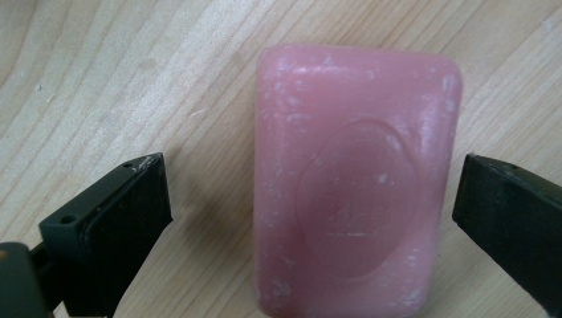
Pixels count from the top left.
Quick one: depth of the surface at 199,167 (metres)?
0.10
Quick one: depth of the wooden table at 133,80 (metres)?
0.09
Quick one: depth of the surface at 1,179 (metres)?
0.10
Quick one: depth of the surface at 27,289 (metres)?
0.05
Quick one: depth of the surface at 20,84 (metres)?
0.09
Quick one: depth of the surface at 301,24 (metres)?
0.09
